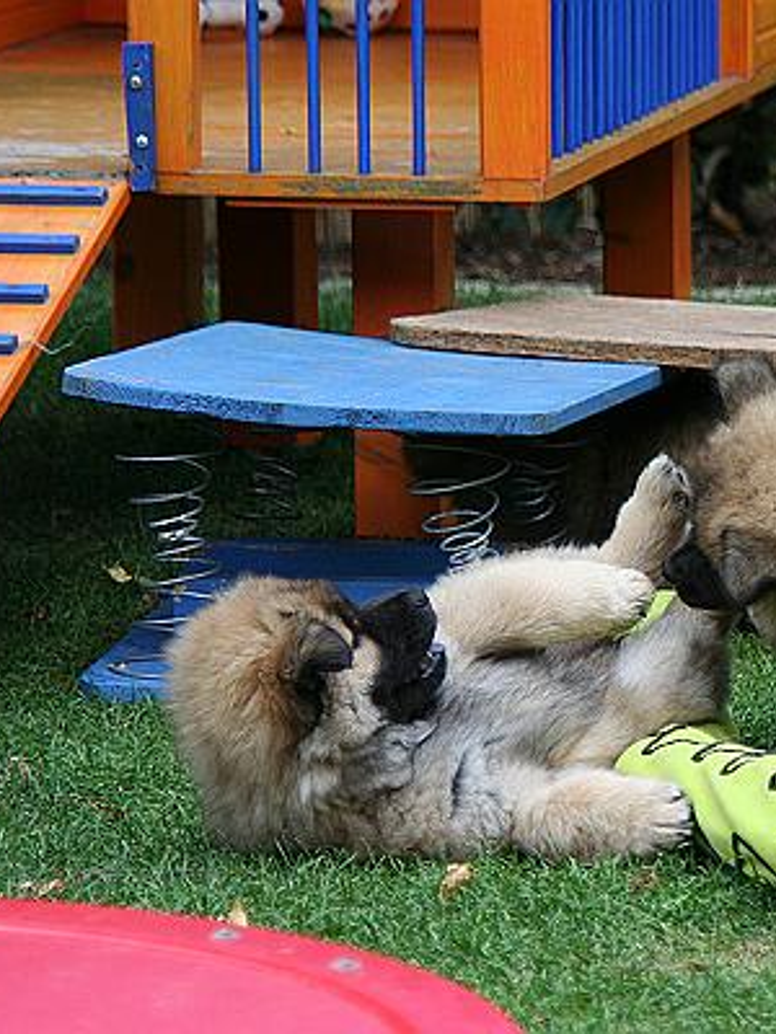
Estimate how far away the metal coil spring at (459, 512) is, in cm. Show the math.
Opposite edges: (457, 440), (457, 568)
Actual size ≈ 31.7 cm
Size in the image = 568 - 440 = 128 px
Focal length ≈ 2480 px
Distance from the camera = focal length · actual size / size in the image = 2480 · 31.7 / 128 = 614.2 cm
